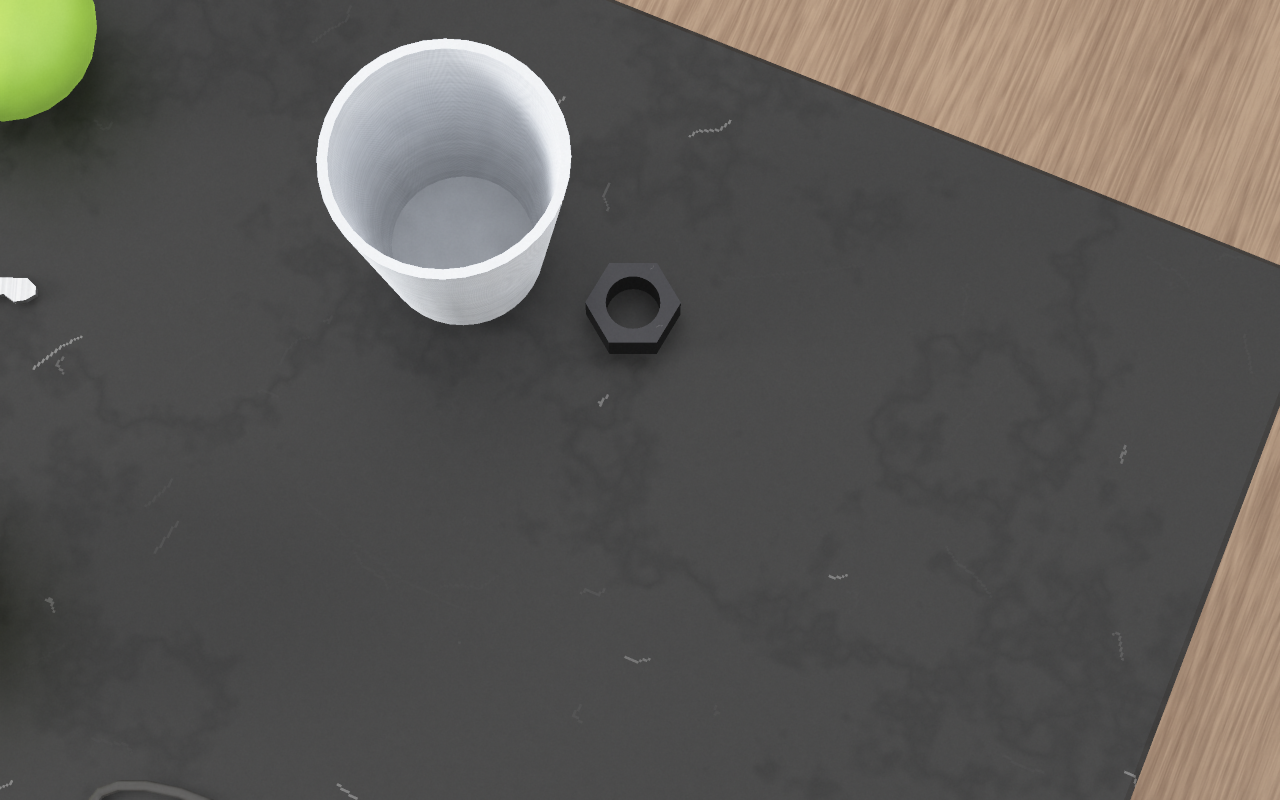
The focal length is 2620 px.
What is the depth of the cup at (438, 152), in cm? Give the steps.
Physical size: about 7.8 cm
Edges: (361, 69), (541, 264)
Apparent size = sqrt((541 - 361)^2 + (264 - 69)^2) = 265 px
Depth = focal length * physical size / apparent size = 2620 * 7.8 / 265 = 77.1 cm
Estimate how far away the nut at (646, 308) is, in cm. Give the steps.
Physical size: about 2.9 cm
Edges: (586, 308), (680, 308)
Apparent size = 680 - 586 = 94 px
Depth = focal length * physical size / apparent size = 2620 * 2.9 / 94 = 80.8 cm
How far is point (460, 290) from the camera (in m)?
0.757
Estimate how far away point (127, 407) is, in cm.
81.4
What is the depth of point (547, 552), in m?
0.803
